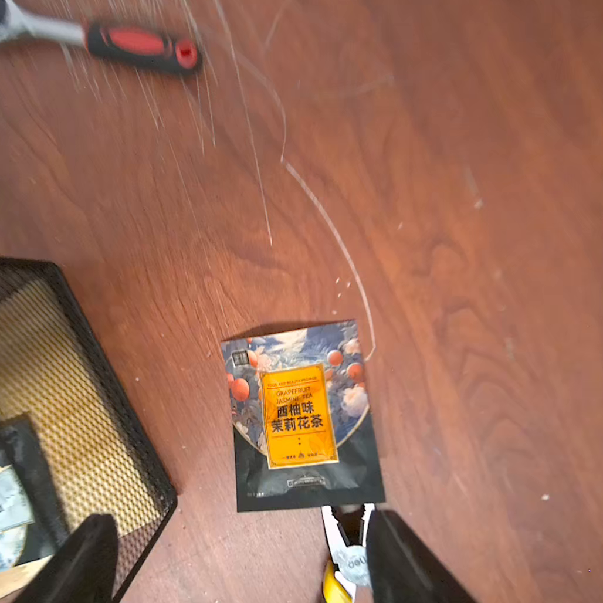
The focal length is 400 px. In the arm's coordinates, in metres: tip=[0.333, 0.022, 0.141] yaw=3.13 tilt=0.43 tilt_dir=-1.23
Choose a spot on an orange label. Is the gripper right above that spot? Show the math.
Orange label: at (299, 416)
Spot straight below the gripper: (287, 402)
Gap right in the picture ≈ 0.007 m
Gap up in the picture ≈ -0.006 m
Picture right, in the arm's axes = (cos(yaw), sin(yaw)) = (cos(3.13), sin(3.13)) = (-1.000, 0.012)
Picture up, in the arm's axes = (-sin(yaw), cos(yaw)) = (-0.012, -1.000)
Move = gap right · picture right + gap up · picture up = 0.007 · (-1.000, 0.012) + (-0.006) · (-0.012, -1.000) = (-0.007, 0.006) m
Goal = tip + move = (0.333, 0.022) + (-0.007, 0.006) = (0.326, 0.028) m
Length of the move = √((-0.007)² + 0.006²) = 0.009 m
Lined up (within 0.02 m)? 0.009 < 0.02, so yes
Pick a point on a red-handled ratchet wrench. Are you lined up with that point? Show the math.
Red-handled ratchet wrench: at (78, 30)
Spot straight below the gripper: (287, 402)
Gap right in the picture ≈ -0.120 m
Gap up in the picture ≈ 0.194 m
Picture right, in the arm's axes = (cos(yaw), sin(yaw)) = (cos(3.13), sin(3.13)) = (-1.000, 0.012)
Picture up, in the arm's axes = (-sin(yaw), cos(yaw)) = (-0.012, -1.000)
Move = gap right · picture right + gap up · picture up = -0.120 · (-1.000, 0.012) + 0.194 · (-0.012, -1.000) = (0.118, -0.195) m
Goal = tip + move = (0.333, 0.022) + (0.118, -0.195) = (0.451, -0.173) m
Length of the move = √(0.118² + (-0.195)²) = 0.228 m
Lined up (within 0.02 m)? 0.228 ≥ 0.02, so no
